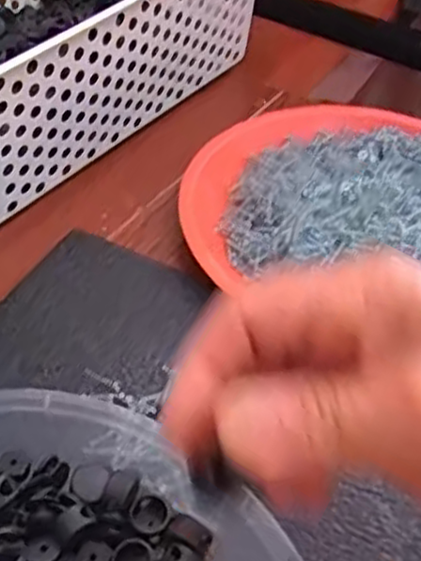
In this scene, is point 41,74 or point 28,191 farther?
point 28,191

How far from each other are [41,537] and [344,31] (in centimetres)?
51.4

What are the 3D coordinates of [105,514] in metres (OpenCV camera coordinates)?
(-0.042, 0.092, 0.292)

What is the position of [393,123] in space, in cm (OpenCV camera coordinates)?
(11.4, -9.9, 45.5)

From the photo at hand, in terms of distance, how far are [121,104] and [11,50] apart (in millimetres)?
77

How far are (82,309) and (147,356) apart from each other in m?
0.046

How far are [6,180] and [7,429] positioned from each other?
6.01 inches

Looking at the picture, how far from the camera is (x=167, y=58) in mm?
459

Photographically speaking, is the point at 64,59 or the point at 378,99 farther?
the point at 378,99

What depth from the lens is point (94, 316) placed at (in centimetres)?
37.4

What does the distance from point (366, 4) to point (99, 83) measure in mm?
1031

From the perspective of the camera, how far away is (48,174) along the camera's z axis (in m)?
0.427

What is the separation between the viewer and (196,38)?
47.7cm

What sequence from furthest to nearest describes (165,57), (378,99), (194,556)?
(378,99) → (165,57) → (194,556)

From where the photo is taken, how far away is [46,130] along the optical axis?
0.400 meters

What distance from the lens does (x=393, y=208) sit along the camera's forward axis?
1.284ft

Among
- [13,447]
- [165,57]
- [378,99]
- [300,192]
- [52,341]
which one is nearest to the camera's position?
[13,447]

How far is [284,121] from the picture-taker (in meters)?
0.459

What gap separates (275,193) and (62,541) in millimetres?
218

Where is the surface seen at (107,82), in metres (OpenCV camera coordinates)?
(-0.062, -0.119, 0.418)

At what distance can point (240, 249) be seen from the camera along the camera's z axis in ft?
1.309

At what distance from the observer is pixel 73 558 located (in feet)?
0.924

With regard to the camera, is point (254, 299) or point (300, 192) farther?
point (300, 192)
